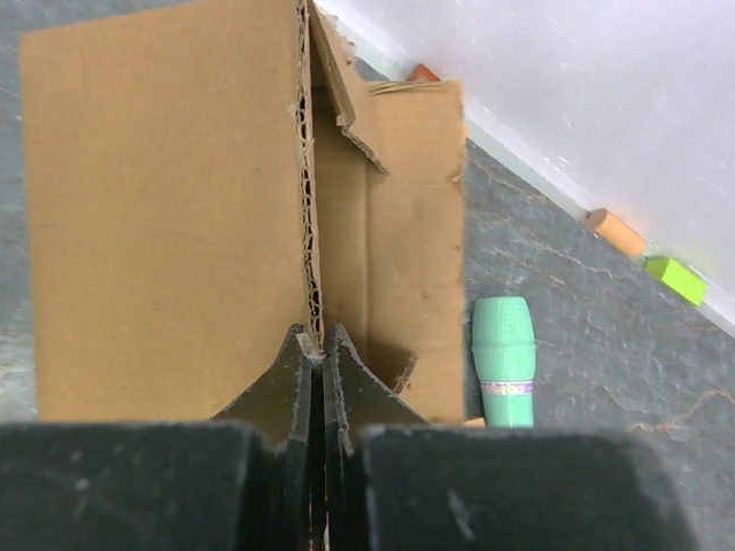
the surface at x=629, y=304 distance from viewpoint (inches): 18
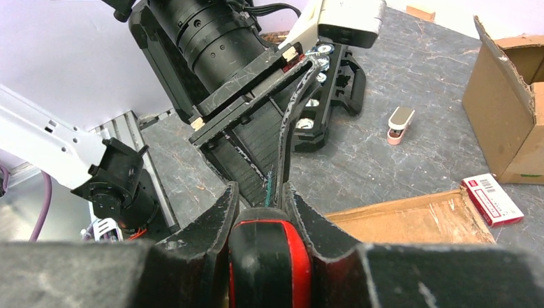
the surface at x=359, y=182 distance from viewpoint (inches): 18
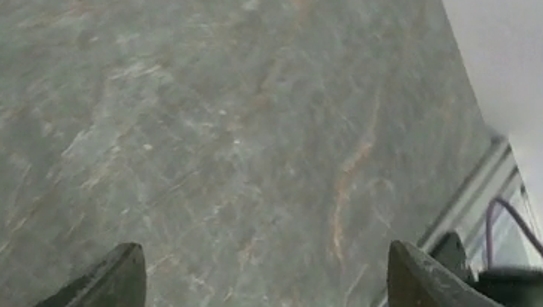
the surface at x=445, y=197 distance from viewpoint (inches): 27
